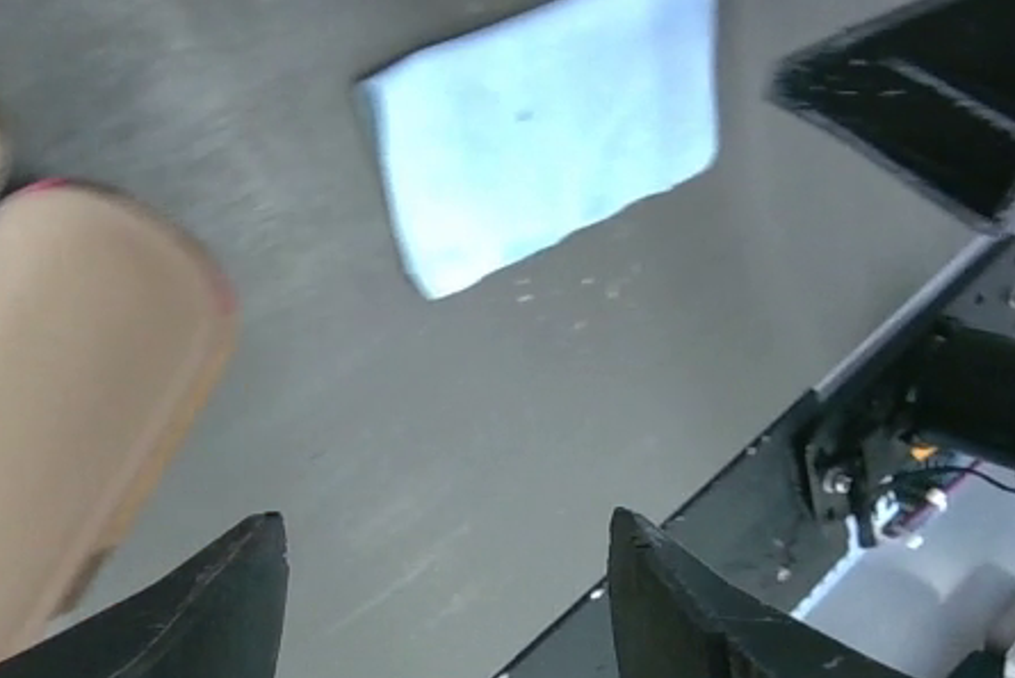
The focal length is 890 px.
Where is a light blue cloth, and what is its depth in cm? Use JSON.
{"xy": [525, 128], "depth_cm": 27.8}
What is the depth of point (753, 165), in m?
0.35
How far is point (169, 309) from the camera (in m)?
0.23
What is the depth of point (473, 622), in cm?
33.5
